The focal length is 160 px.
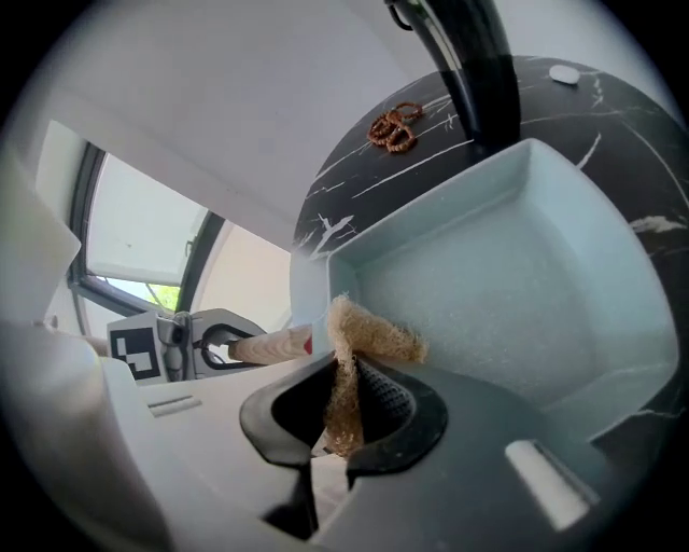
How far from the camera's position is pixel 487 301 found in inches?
3.39

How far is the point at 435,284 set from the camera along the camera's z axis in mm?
114

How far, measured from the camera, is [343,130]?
552mm

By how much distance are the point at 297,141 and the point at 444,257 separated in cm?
66.9

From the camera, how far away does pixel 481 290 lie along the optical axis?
9.1 centimetres

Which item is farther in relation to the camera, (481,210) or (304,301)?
(304,301)

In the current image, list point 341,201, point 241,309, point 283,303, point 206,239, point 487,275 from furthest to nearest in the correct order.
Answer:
point 283,303 → point 241,309 → point 206,239 → point 341,201 → point 487,275

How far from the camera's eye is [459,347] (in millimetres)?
88

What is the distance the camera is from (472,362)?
3.13 inches

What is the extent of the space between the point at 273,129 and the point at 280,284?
983 millimetres

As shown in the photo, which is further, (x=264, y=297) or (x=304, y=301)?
(x=264, y=297)

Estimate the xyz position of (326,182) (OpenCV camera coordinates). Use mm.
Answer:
(-40, -195, 321)

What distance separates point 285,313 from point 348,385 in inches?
56.48

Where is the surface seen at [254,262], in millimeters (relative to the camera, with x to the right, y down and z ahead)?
(-599, -72, 989)

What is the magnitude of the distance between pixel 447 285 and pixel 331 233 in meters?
0.17

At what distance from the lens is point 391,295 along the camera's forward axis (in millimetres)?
135

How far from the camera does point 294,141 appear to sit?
0.49m
